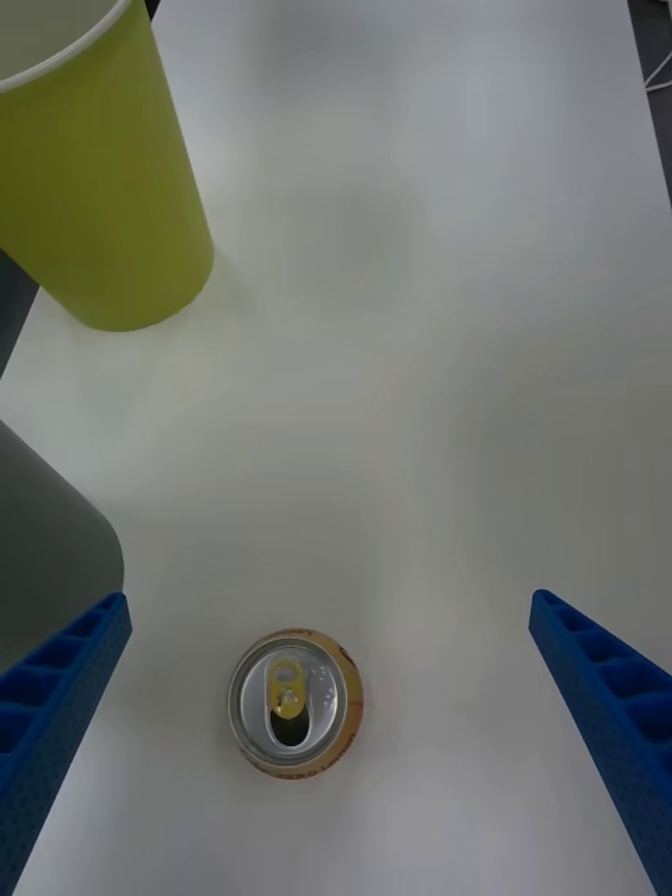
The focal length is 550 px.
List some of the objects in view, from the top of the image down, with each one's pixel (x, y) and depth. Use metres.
yellow-green paper cup: [101, 205], 0.387 m
soda can: [296, 699], 0.246 m

